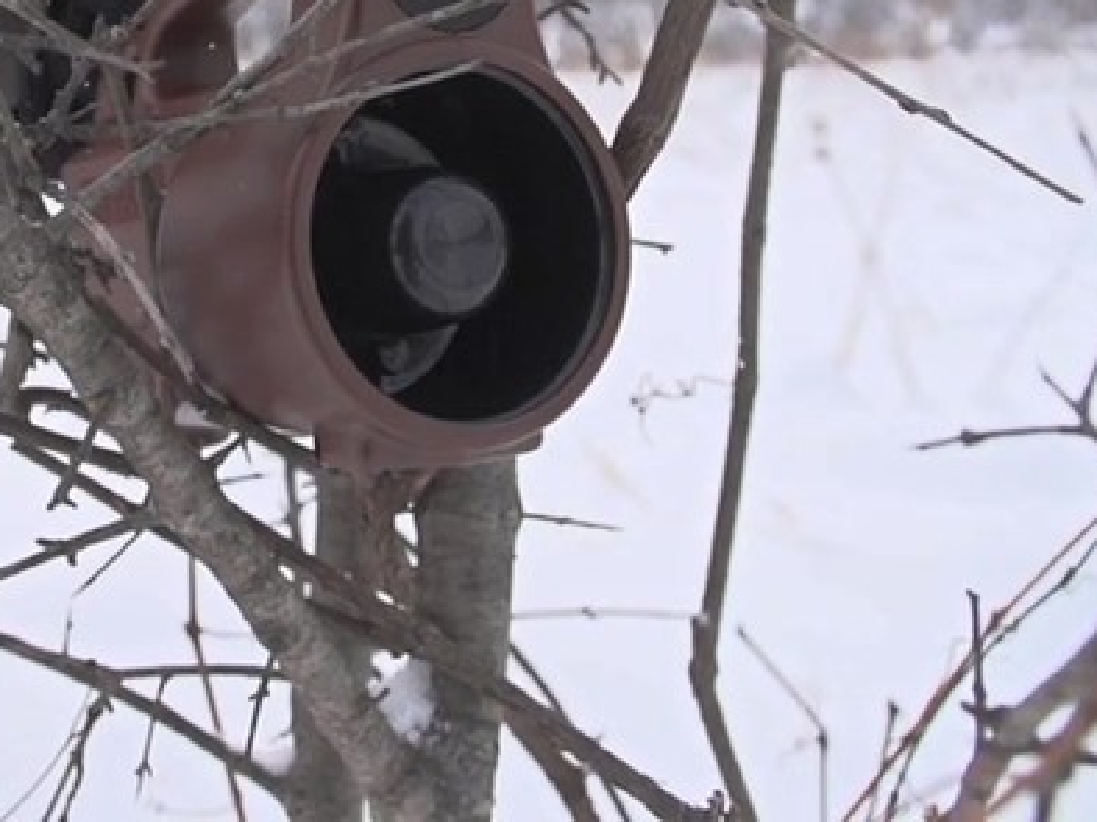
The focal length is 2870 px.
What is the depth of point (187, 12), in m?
1.043
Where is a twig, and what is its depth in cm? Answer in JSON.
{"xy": [825, 54], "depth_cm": 87.9}
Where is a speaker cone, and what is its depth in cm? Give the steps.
Position in the image: (463, 246)
Endpoints: (441, 82), (485, 416)
Size in the image = sqrt((485 - 441)**2 + (416 - 82)**2) = 337 px
Actual size ~ 11.1 cm
Depth = focal length * actual size / size in the image = 2870 * 11.1 / 337 = 94.5 cm
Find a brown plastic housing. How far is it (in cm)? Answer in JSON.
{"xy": [374, 123], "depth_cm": 95.3}
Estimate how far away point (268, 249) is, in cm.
90.3
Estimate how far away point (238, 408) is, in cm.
96.0
